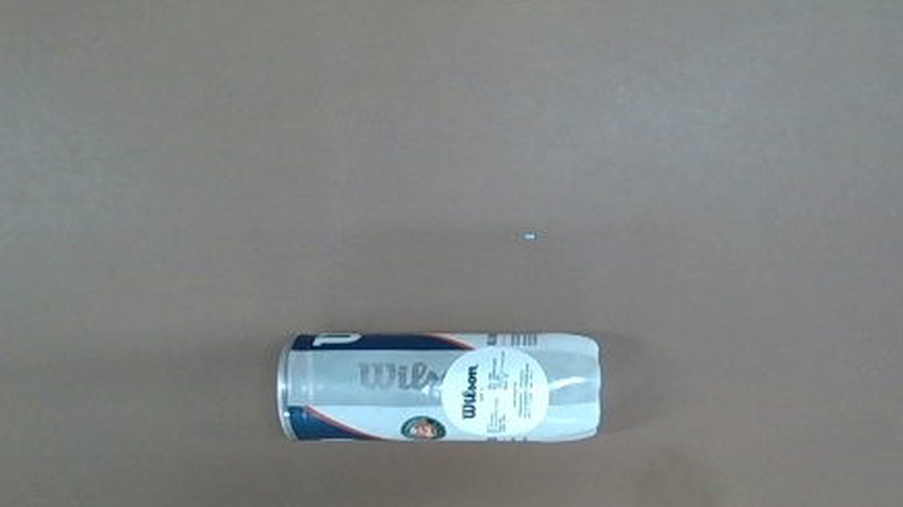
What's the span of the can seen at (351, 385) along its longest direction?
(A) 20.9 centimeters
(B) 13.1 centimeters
A
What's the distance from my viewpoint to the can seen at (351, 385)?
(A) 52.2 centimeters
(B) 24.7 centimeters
A
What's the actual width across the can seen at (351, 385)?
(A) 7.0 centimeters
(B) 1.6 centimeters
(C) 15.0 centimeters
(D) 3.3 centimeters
A
